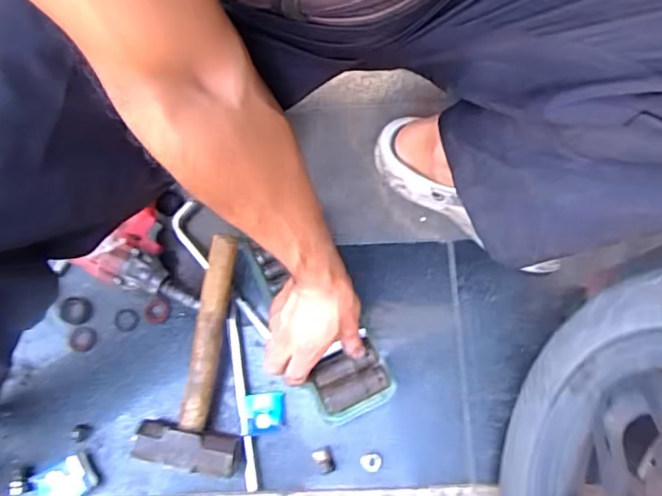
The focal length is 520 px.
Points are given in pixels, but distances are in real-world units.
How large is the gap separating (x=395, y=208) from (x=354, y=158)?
0.090 m

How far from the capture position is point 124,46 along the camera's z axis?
27.7 cm

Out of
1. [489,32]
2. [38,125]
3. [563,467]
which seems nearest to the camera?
[38,125]

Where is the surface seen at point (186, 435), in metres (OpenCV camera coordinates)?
(-0.162, 0.212, 0.589)

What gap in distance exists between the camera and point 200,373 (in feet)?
2.002

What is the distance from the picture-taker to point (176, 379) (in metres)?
0.653

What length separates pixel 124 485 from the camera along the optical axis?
62.0cm

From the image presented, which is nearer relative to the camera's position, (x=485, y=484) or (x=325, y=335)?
(x=325, y=335)

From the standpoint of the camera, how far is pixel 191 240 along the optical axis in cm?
70.2

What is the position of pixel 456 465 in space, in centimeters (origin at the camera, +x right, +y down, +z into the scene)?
(15.0, 26.0, 61.3)

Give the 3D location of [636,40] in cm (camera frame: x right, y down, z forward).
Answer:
(19.2, -13.0, 32.0)

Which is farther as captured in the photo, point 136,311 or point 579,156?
point 136,311

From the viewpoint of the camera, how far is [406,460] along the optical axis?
0.612 meters

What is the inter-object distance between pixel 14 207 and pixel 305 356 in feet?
1.018

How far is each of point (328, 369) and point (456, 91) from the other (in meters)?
0.343

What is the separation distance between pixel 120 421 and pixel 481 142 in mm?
533

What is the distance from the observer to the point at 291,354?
56.4 cm

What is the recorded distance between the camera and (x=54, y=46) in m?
0.350

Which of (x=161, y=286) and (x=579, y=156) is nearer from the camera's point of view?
(x=579, y=156)

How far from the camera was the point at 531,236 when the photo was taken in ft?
1.653

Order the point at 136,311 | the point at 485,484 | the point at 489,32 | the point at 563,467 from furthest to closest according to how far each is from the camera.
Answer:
the point at 136,311
the point at 485,484
the point at 563,467
the point at 489,32

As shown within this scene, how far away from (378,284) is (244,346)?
0.187 meters

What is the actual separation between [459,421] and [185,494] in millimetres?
341
